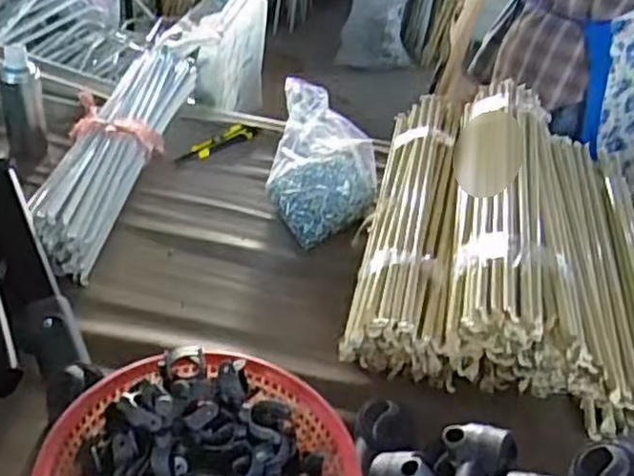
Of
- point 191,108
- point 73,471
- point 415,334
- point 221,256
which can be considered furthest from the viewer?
point 191,108

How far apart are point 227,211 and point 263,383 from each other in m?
0.451

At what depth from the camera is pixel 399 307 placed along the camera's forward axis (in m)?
0.855

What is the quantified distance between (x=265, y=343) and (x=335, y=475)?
0.855ft

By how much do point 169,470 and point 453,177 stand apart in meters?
0.670

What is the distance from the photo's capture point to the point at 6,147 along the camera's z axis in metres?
1.209

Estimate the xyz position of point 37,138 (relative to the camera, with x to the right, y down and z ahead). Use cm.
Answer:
(-49.0, -17.5, 116.9)

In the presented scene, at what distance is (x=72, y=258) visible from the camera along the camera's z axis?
931 mm

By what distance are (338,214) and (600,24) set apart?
68.2 centimetres

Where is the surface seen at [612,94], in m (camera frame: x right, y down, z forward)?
(0.617, -0.300, 1.430)

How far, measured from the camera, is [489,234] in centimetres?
91.8

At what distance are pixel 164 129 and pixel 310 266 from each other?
431mm

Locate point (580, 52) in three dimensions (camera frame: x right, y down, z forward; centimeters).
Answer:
(52.8, -37.3, 137.1)

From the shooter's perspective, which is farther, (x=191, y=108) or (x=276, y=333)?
(x=191, y=108)

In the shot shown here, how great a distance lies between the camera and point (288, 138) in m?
1.157

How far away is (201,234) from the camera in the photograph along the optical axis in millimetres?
1075

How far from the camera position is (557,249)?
929mm

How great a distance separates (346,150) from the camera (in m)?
1.149

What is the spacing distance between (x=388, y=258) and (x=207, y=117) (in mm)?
560

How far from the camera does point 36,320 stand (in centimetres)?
79.1

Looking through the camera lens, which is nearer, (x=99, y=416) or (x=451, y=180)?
(x=99, y=416)

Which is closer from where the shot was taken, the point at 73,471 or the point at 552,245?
the point at 73,471

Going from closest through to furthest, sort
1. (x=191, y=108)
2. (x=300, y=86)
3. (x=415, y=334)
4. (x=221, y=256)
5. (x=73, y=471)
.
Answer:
(x=73, y=471), (x=415, y=334), (x=221, y=256), (x=300, y=86), (x=191, y=108)
